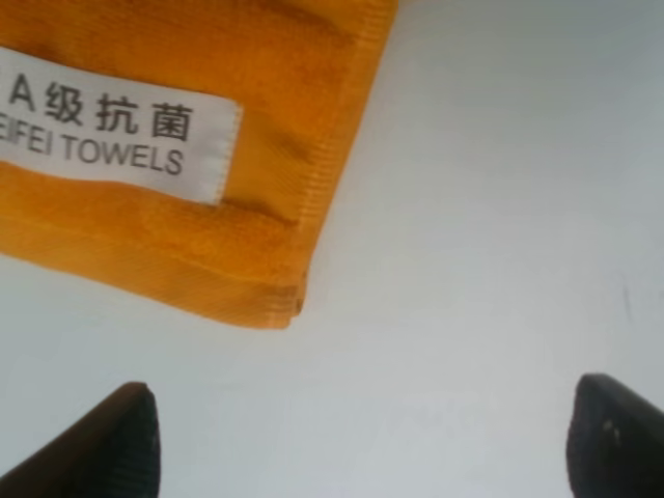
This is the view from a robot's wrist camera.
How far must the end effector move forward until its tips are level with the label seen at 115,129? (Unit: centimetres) 5.5 centimetres
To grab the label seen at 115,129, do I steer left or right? left
